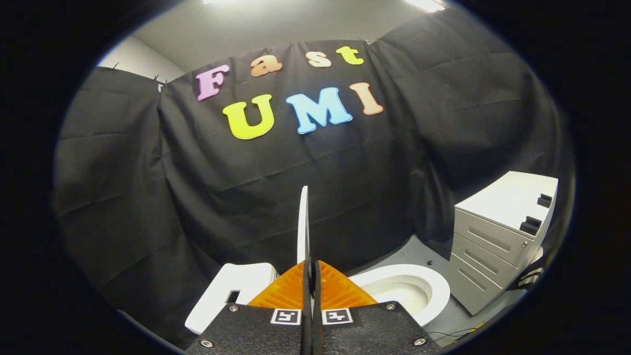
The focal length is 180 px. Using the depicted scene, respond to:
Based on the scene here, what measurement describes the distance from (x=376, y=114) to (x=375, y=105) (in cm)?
7.2

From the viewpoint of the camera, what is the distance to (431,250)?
99.0 cm

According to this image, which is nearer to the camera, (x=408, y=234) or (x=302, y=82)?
(x=302, y=82)

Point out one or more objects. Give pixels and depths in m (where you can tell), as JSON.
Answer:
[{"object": "open bowl", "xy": [424, 291], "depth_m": 0.344}, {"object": "toilet lid", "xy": [303, 223]}, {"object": "black cloth wall", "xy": [180, 191], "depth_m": 0.820}, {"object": "white drawer cabinet", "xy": [498, 240]}]

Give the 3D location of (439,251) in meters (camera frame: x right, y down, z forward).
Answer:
(0.891, 0.594, 0.938)

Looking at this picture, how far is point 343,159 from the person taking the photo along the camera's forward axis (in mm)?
1048

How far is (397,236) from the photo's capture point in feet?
3.764

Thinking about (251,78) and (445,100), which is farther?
(251,78)

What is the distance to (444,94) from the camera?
78.7 cm

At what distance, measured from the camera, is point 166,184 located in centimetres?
78.5

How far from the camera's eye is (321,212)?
100.6 centimetres

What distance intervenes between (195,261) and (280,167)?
0.832 meters

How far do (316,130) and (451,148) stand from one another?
34.40 inches

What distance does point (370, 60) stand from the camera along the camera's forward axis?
1.118 m

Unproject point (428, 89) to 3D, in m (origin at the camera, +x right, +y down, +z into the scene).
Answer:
(0.752, -0.696, 0.881)

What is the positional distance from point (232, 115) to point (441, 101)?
132.2 centimetres

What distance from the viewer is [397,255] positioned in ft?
3.608

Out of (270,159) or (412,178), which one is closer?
(270,159)
